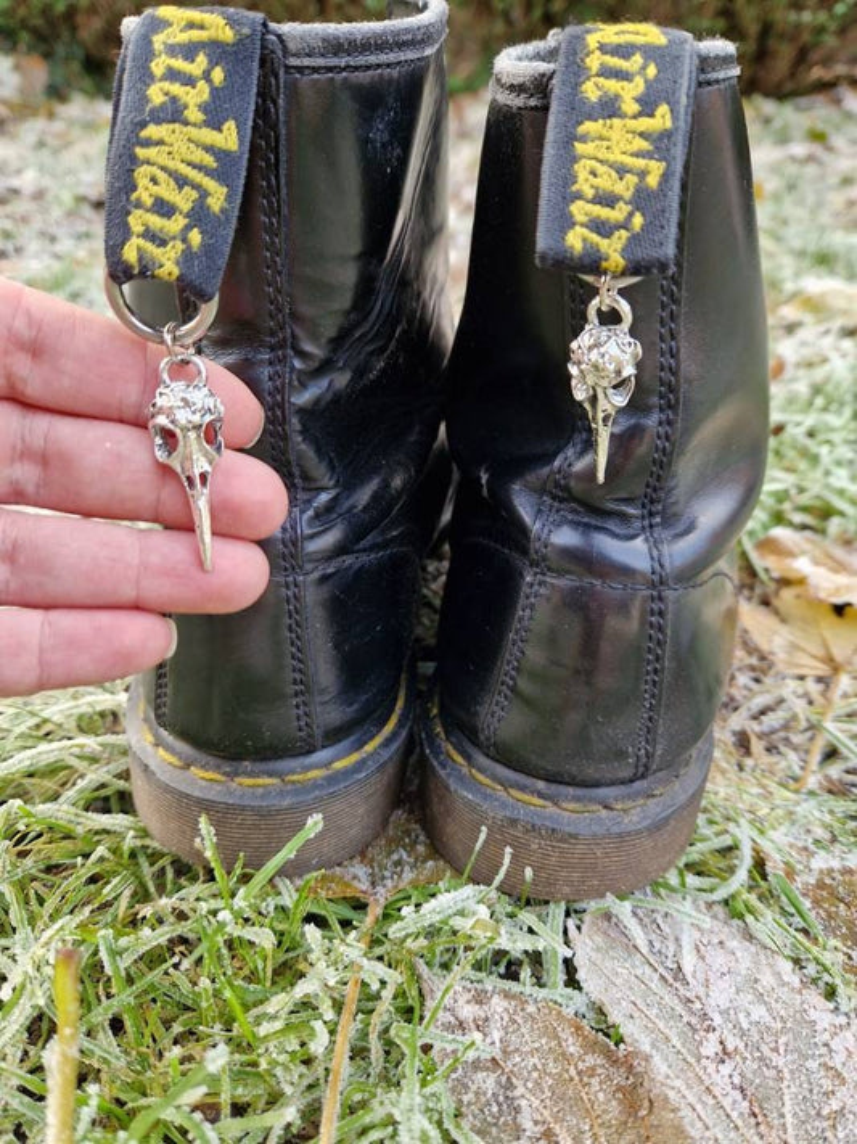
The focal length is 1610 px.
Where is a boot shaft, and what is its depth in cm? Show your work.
Position in the image: (333, 386)
Edge pixels: (288, 753), (391, 7)
Size in the image = √((391 - 288)² + (753 - 7)²) = 753 px
Physical size ≈ 17.2 cm
Distance = focal length · physical size / size in the image = 1610 · 17.2 / 753 = 36.8 cm
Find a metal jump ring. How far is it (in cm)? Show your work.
Position in the image: (158, 332)
Edge pixels: (110, 304), (208, 330)
Size in the image = √((208 - 110)² + (330 - 304)²) = 101 px
Physical size ≈ 2.1 cm
Distance = focal length · physical size / size in the image = 1610 · 2.1 / 101 = 33.5 cm
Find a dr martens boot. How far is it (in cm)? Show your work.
Position in the image: (598, 462)
Edge pixels: (560, 893), (637, 24)
Size in the image = √((637 - 560)² + (893 - 24)²) = 872 px
Physical size ≈ 19.8 cm
Distance = focal length · physical size / size in the image = 1610 · 19.8 / 872 = 36.6 cm
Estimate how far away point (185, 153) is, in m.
0.318
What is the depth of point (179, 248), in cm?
31.9
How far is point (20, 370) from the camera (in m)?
0.371
